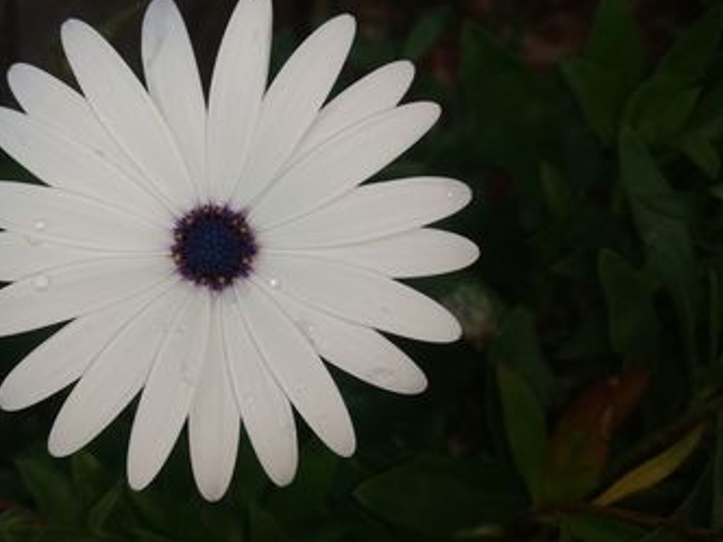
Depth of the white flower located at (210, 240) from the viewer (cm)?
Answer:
21.3 centimeters
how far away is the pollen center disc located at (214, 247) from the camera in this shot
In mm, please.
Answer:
212 millimeters
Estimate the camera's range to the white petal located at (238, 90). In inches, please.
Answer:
8.1 inches
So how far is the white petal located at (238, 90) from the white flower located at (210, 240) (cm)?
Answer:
2.0 centimeters
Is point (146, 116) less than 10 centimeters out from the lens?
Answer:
no
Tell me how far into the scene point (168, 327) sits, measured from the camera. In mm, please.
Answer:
210 millimeters
